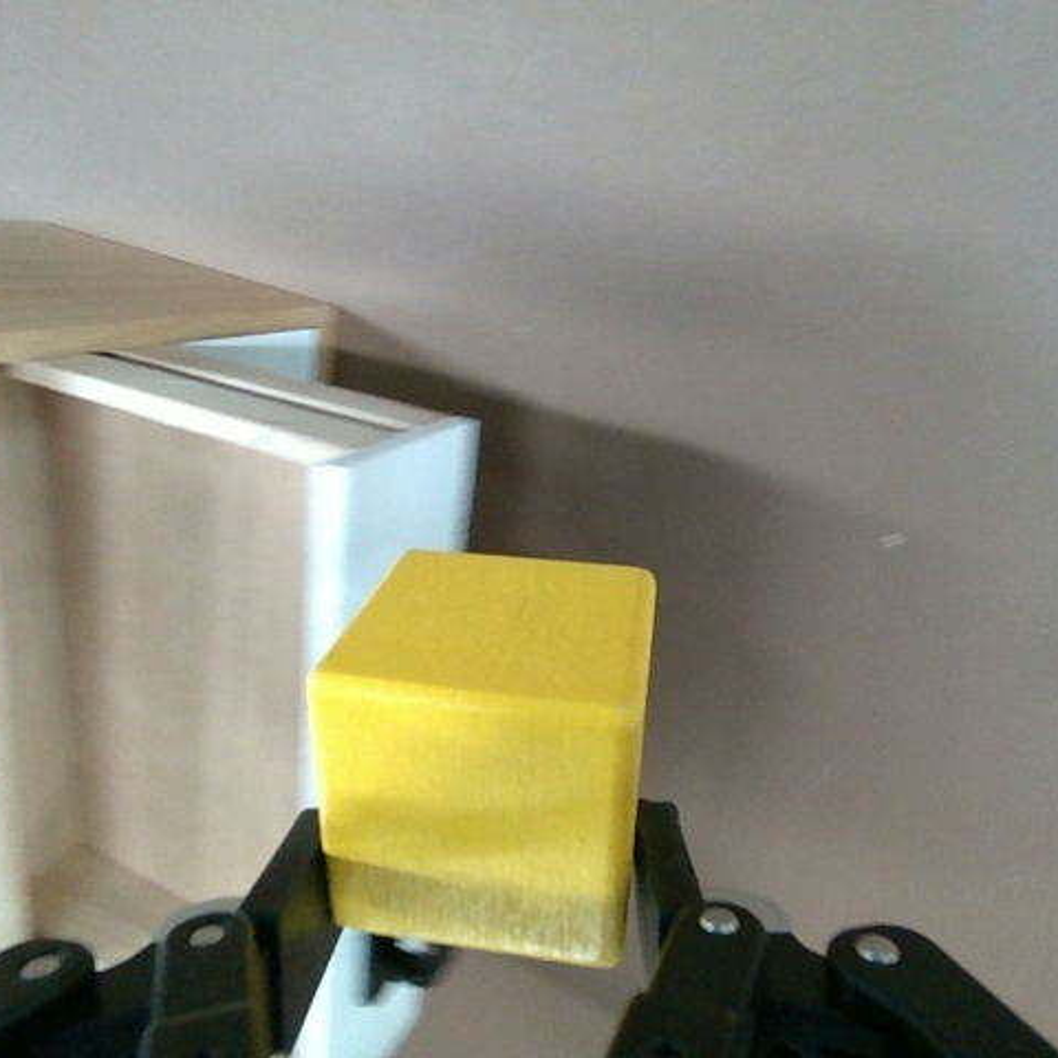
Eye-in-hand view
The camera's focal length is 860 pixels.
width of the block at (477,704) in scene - 5.0 cm.
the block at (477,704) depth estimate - 12.5 cm.
